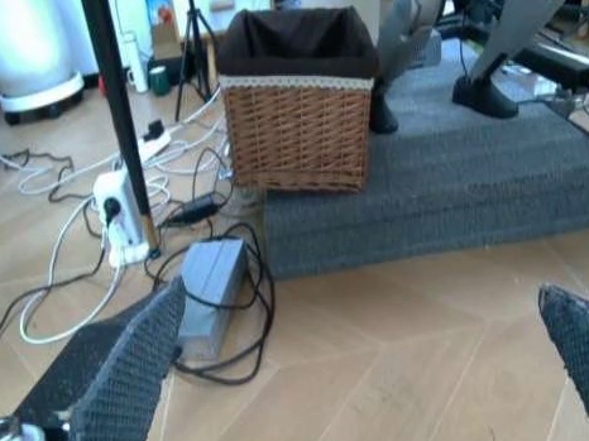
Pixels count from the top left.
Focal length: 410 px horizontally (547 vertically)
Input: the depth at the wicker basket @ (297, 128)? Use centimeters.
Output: Roughly 85.1 cm from the viewpoint.
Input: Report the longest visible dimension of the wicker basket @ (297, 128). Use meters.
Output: Looks like 0.289 m.
